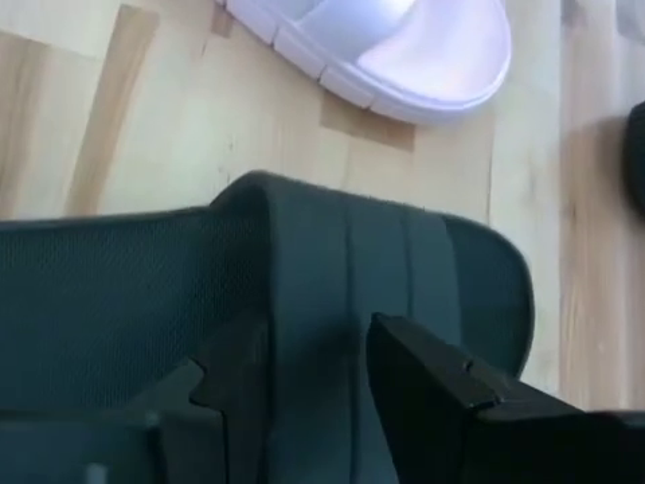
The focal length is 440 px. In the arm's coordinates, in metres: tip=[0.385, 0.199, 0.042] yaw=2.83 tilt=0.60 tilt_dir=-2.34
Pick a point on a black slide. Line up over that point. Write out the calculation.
Black slide: at (15, 316)
Going straight down, the gripper lands at: (317, 319)
Gap right in the picture: about -0.076 m
Gap up in the picture: about 0.001 m
Picture right, in the arm's axes = (cos(yaw), sin(yaw)) = (cos(2.83), sin(2.83)) = (-0.952, 0.307)
Picture up, in the arm's axes = (-sin(yaw), cos(yaw)) = (-0.307, -0.952)
Move = gap right * picture right + gap up * picture up = -0.076 * (-0.952, 0.307) + 0.001 * (-0.307, -0.952) = (0.072, -0.024) m
Goal = tip + move = (0.385, 0.199) + (0.072, -0.024) = (0.457, 0.175) m
Length of the move = sqrt(0.072^2 + (-0.024)^2) = 0.076 m
Already lined up (within 0.02 m)? 0.076 >= 0.02, so no
